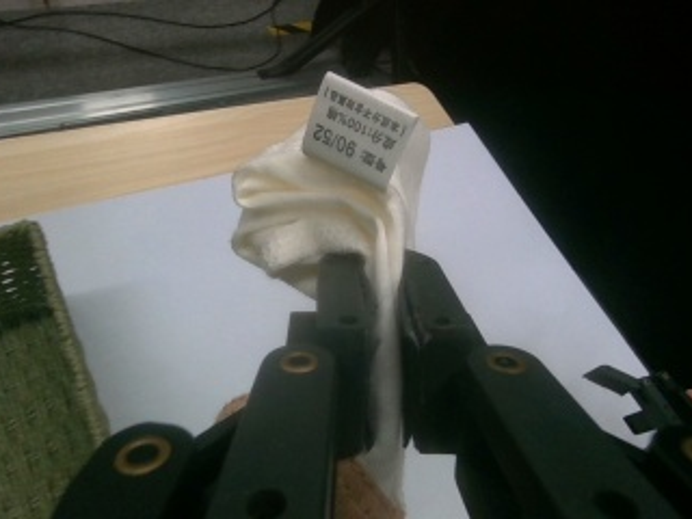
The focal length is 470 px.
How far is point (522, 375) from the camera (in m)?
0.068
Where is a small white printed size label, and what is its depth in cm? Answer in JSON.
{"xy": [360, 128], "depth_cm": 10.2}
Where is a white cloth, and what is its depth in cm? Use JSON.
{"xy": [318, 213], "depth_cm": 11.0}
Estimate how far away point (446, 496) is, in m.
0.418
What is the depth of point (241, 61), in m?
1.540
